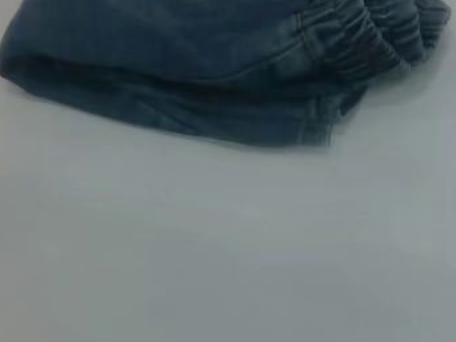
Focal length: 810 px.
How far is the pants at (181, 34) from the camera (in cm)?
54.7
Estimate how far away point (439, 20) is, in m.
0.554
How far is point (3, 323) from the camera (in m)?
0.474
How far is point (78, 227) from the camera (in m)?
0.510
